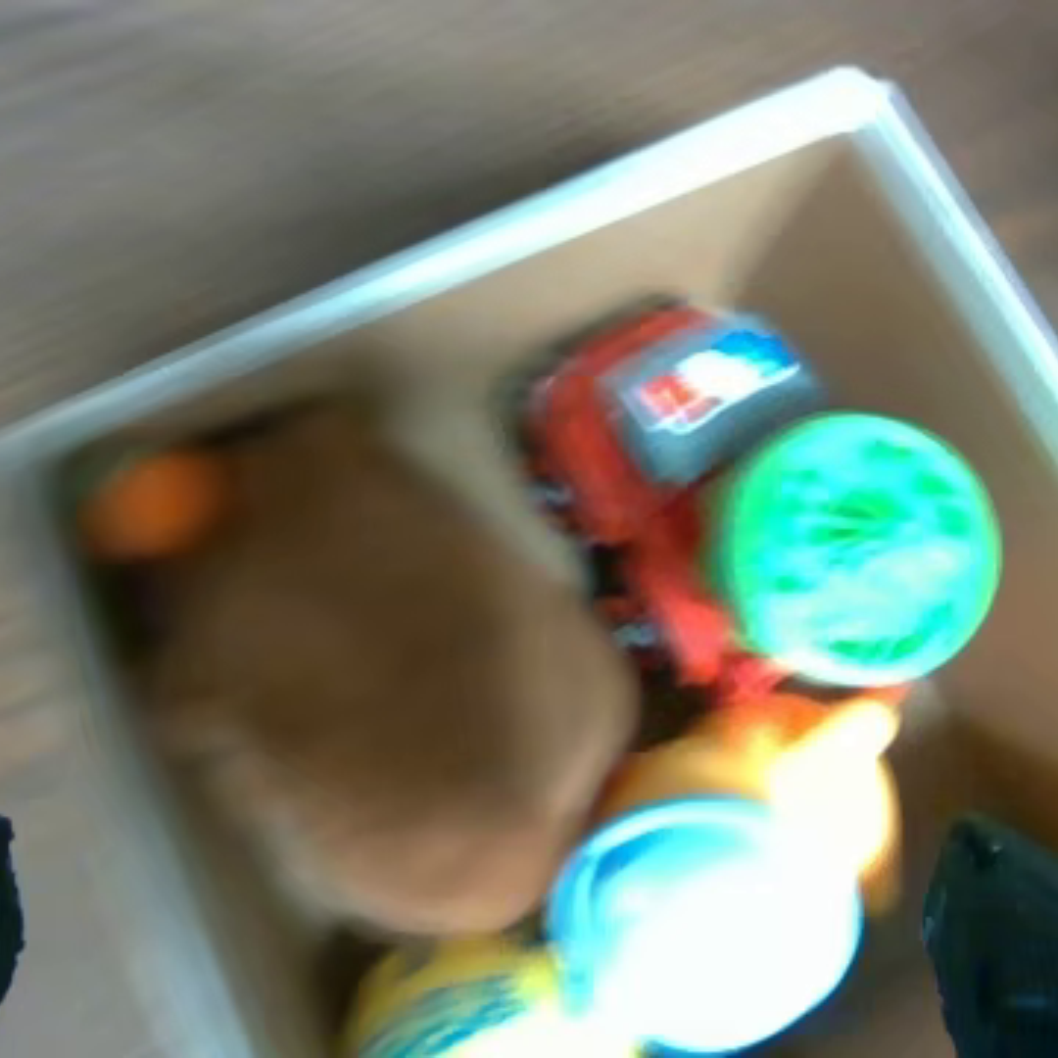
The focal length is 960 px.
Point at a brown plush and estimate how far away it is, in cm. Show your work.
Location: (389, 680)
Endpoints: (205, 544), (566, 850)
Size in pixels = sqrt((566 - 205)**2 + (850 - 544)**2) = 473 px
Physical size ~ 9.3 cm
Distance = focal length * physical size / size in pixels = 960 * 9.3 / 473 = 18.9 cm
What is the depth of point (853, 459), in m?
0.19
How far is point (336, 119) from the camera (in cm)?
29.9
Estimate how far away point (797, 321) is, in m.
0.26
